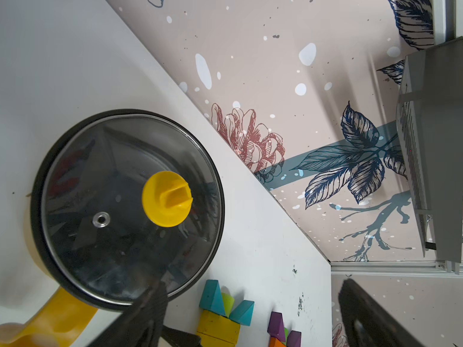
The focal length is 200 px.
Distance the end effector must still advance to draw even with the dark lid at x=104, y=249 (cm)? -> 4.6 cm
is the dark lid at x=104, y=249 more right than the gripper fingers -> no
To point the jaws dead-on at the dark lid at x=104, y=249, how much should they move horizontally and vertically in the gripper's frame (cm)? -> left: 11.0 cm and down: 2.5 cm
